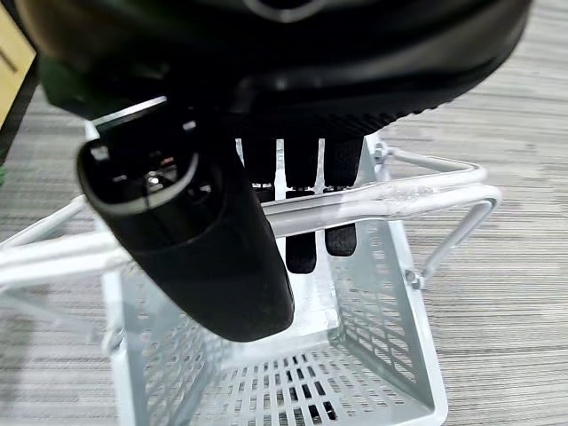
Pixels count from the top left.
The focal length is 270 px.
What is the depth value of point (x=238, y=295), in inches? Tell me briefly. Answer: Point (x=238, y=295) sits about 2.9 inches away.
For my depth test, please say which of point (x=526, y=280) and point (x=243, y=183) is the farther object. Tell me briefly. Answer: It's point (x=526, y=280).
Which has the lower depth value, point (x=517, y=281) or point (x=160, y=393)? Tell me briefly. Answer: Point (x=160, y=393) is nearer the lens.
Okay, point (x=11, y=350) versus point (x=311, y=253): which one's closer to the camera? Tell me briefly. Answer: That's point (x=311, y=253).
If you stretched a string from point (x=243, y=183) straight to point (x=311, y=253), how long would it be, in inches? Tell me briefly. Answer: They're about 3.2 inches apart.
